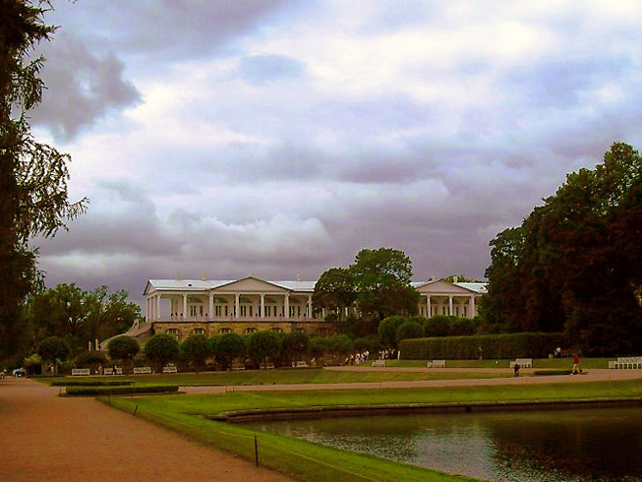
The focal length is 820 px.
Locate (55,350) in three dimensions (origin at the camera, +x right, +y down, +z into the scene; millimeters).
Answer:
(-21587, 8919, 66940)

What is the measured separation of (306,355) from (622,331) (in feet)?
81.0

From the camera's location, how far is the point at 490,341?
192 feet

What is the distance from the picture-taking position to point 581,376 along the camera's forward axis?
36.9 meters

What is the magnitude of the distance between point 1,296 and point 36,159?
6.70 meters

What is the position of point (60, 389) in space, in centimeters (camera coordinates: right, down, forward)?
(-1237, 703, 3909)

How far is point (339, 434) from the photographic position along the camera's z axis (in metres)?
20.9

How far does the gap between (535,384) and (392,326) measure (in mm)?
45189

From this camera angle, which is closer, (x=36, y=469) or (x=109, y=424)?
(x=36, y=469)

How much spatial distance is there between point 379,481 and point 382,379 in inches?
1329

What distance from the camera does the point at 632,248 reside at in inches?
1863

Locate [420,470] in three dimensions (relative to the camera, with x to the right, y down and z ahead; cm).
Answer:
(162, 374, 1331)

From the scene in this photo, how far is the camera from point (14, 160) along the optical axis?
1267 cm

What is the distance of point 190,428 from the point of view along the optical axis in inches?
691

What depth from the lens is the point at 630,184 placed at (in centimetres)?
5198

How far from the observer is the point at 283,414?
26018 mm

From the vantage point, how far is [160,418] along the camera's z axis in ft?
67.1

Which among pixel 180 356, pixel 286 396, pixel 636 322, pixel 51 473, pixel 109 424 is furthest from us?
pixel 180 356

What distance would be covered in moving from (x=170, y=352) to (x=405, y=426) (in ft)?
131

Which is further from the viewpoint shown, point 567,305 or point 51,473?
point 567,305

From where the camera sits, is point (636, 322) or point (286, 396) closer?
point (286, 396)

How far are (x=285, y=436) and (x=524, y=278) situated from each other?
1758 inches

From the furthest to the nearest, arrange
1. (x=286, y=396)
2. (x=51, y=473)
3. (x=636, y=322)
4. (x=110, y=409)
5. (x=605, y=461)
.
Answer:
(x=636, y=322) → (x=286, y=396) → (x=110, y=409) → (x=605, y=461) → (x=51, y=473)
